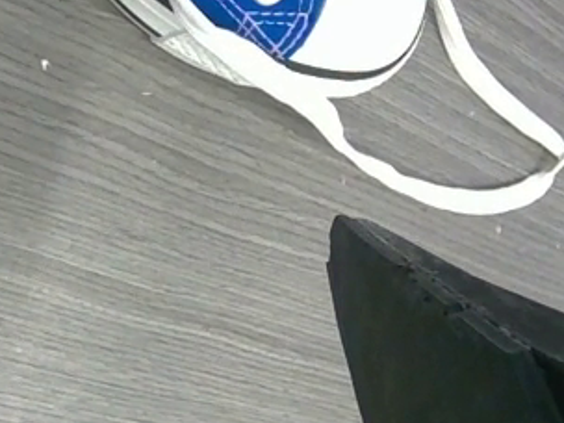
- closer one (pixel [89, 344], pixel [386, 177]): Pixel [89, 344].
- distance camera to pixel [4, 104]: 222 millimeters.
- distance camera to pixel [0, 225]: 226 millimeters.
- sensor-to-pixel [51, 295] distance: 239 millimeters.
- pixel [386, 177] to pixel [80, 362] dist: 143 millimeters.
- pixel [106, 229] range from camera: 249 millimeters.
